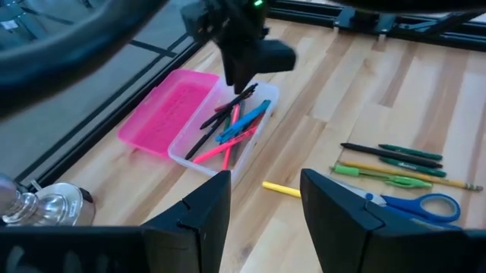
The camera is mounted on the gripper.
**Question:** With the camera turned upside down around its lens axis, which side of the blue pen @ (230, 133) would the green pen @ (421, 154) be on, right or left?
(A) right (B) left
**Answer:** (B)

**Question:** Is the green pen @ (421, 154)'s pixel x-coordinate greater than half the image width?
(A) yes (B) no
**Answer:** (A)

